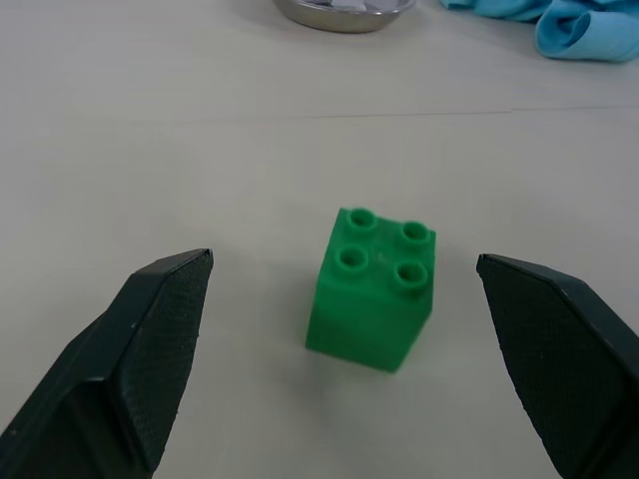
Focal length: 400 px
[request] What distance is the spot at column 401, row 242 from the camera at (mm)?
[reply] Roughly 118 millimetres from the viewpoint.
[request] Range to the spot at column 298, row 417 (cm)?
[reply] That's 11.1 centimetres.
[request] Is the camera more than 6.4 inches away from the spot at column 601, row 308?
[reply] No.
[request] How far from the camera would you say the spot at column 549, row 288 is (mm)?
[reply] Maybe 73 millimetres.
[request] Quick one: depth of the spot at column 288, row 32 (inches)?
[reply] The depth is 13.0 inches.
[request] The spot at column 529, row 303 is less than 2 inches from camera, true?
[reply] No.
